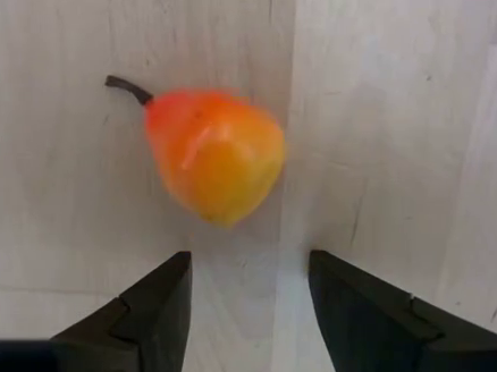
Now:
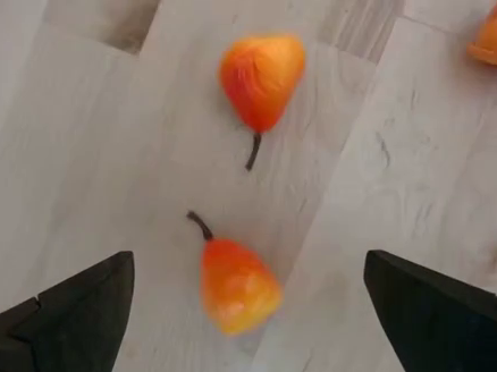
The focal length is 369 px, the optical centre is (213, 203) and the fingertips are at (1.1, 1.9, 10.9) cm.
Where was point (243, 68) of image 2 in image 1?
out of view
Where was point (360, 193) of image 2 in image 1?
out of view
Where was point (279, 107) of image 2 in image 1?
out of view
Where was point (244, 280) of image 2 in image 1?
[216, 131]
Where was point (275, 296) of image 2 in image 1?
[275, 138]
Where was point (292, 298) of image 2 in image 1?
[305, 134]
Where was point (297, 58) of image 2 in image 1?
out of view
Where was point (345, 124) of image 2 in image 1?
out of view
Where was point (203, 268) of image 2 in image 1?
[151, 141]
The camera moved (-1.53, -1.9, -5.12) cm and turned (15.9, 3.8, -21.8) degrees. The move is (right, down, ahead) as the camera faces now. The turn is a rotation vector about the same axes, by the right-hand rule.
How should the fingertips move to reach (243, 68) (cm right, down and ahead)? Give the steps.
Same point in image 1: out of view, so can't triangulate
Estimated depth ≈ 12.6 cm
Right of the camera = (x - centre x) · depth / focal length = (243 - 213) · 12.6 / 369 = 1.0 cm
Down from the camera = (y - centre y) · depth / focal length = (68 - 203) · 12.6 / 369 = -4.6 cm
Offset = (right, down, depth) - fingertips = (1.0, -4.6, 12.6) - (1.1, 1.9, 10.9) = (-0.1, -6.5, 1.7) cm
Between the fingers? no
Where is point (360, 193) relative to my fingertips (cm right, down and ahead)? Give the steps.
Same point in image 1: out of view, so can't triangulate
Estimated depth ≈ 14.5 cm
Right of the camera = (x - centre x) · depth / focal length = (360 - 213) · 14.5 / 369 = 5.8 cm
Down from the camera = (y - centre y) · depth / focal length = (193 - 203) · 14.5 / 369 = -0.4 cm
Offset = (right, down, depth) - fingertips = (5.8, -0.4, 14.5) - (1.1, 1.9, 10.9) = (4.7, -2.3, 3.6) cm
Between the fingers? no
